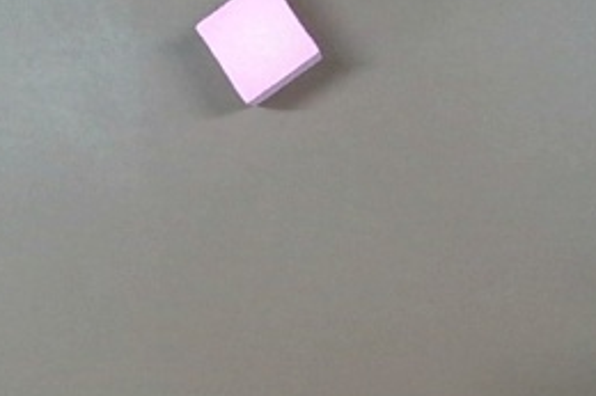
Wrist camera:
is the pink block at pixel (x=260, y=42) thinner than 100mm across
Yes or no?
yes

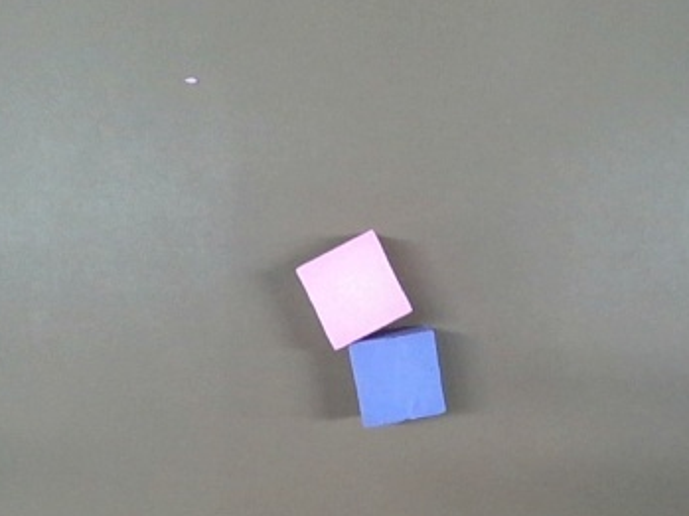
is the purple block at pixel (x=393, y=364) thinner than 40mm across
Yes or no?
no

